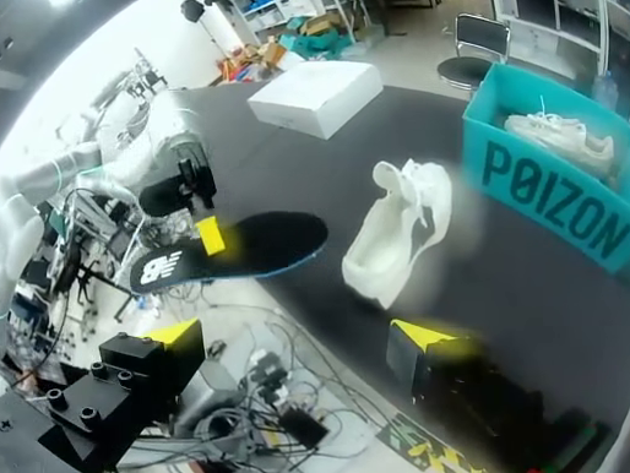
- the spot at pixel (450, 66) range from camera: 1010mm
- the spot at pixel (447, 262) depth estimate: 393mm
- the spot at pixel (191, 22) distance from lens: 2979mm
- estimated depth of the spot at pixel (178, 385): 80mm
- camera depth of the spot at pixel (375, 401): 859mm
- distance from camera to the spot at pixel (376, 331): 384mm
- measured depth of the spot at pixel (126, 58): 1017mm
